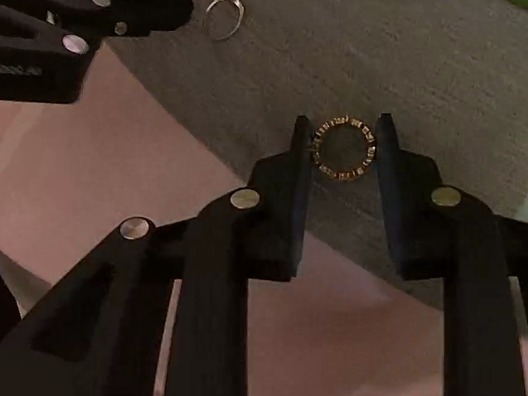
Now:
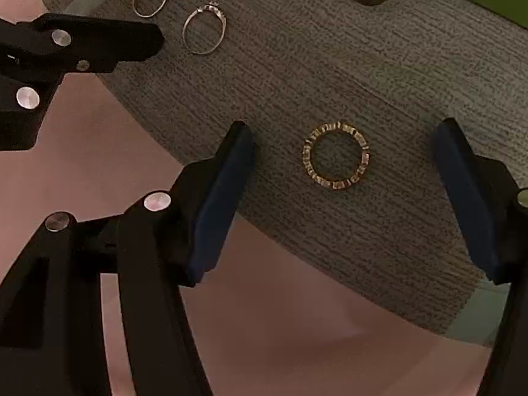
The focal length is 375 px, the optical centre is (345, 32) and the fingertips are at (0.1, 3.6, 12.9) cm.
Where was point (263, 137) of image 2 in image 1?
[284, 120]
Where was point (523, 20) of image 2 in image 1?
out of view
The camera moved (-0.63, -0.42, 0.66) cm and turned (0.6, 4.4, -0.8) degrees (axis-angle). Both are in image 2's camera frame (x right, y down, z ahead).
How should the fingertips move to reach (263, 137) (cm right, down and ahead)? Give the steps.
Match in image 1: (284, 120)
Lens distortion: too large to triangulate
Estimated depth ≈ 12.2 cm
Right of the camera ≈ -2.8 cm
Down from the camera ≈ 3.6 cm
Offset = (right, down, depth) - fingertips = (-2.8, 3.6, 12.2) - (0.1, 3.6, 12.9) = (-2.9, 0.0, -0.7) cm
Would the fingertips close on that exact spot? maybe
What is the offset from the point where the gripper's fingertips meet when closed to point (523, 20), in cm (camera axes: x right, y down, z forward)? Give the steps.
Match in image 1: out of view, so can't triangulate
Estimated depth ≈ 13.2 cm
Right of the camera ≈ 6.8 cm
Down from the camera ≈ -0.5 cm
Offset = (right, down, depth) - fingertips = (6.8, -0.5, 13.2) - (0.1, 3.6, 12.9) = (6.7, -4.1, 0.3) cm
Would the fingertips close on that exact spot? no
